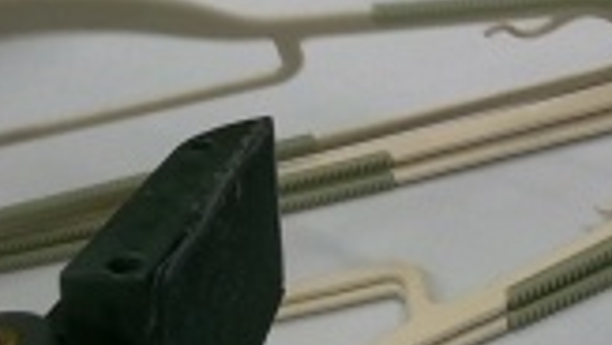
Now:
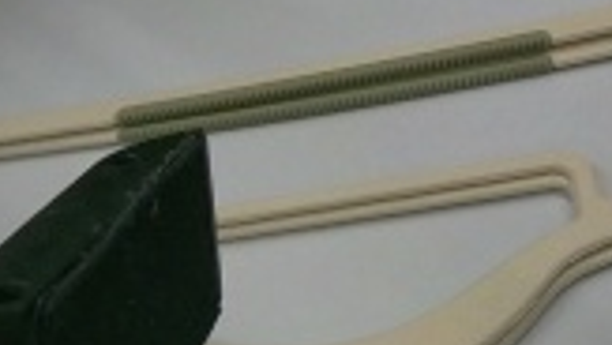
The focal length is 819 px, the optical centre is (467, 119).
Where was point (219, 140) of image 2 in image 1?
hidden
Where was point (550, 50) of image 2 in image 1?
[391, 168]
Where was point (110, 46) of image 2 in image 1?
out of view
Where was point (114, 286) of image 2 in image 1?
on the gripper
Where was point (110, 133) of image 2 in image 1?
out of view
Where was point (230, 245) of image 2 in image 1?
out of view
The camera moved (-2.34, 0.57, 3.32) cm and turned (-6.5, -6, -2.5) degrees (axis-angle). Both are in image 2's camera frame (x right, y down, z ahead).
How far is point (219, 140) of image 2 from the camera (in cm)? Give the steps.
Same point in image 1: hidden, so can't triangulate
Depth by eye ~ 27.0 cm
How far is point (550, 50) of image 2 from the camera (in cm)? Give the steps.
Same point in image 1: (391, 168)
Lens distortion: small
Corrected for the turn = (391, 168) rotated by (6.5, 6, 2.5) degrees = (477, 73)
Parallax in x = 477 - 550 = -73 px
Pixels from centre = 477 - 467 = 10 px
Depth = (focal length * move right - pixels from centre * move ahead) / parallax = (819 * (-2.34) - 10 * 3.32) / (-73) = (-1916.46 - 33.2) / (-73) = -1949.66 / (-73) = 26.7 cm
